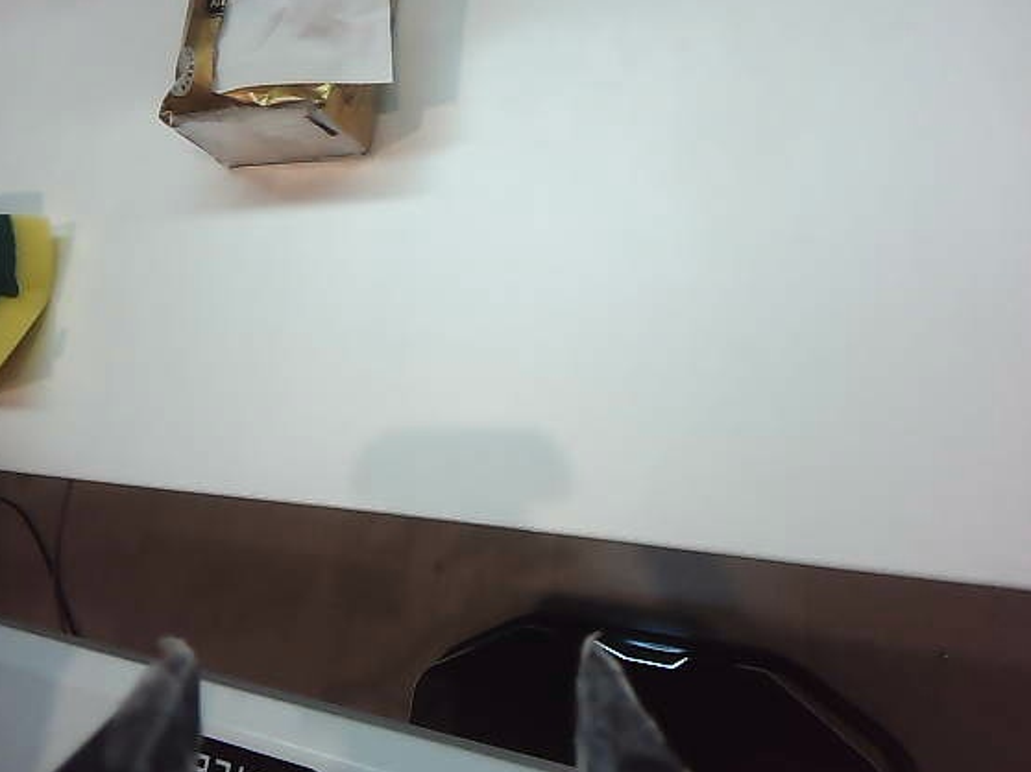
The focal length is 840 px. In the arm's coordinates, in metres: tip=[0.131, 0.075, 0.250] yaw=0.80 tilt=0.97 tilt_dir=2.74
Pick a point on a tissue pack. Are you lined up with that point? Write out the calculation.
Tissue pack: pixel (252, 124)
Going straight down, the gripper lands at: (884, 629)
Error right in the picture ≈ -0.213 m
Error up in the picture ≈ 0.232 m
Picture right, in the arm's axes = (cos(yaw), sin(yaw)) = (cos(0.80), sin(0.80)) = (0.697, 0.717)
Picture up, in the arm's axes = (-sin(yaw), cos(yaw)) = (-0.717, 0.697)
Move = error right · picture right + error up · picture up = -0.213 · (0.697, 0.717) + 0.232 · (-0.717, 0.697) = (-0.315, 0.009) m
New position = tip + move = (0.131, 0.075) + (-0.315, 0.009) = (-0.184, 0.084) m
Length of the move = √((-0.315)² + 0.009²) = 0.315 m
Lined up (within 0.02 m)? 0.315 ≥ 0.02, so no
